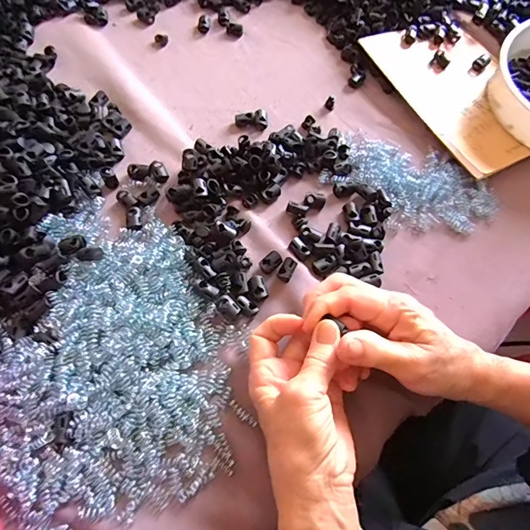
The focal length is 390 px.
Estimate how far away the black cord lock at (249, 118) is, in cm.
40.7
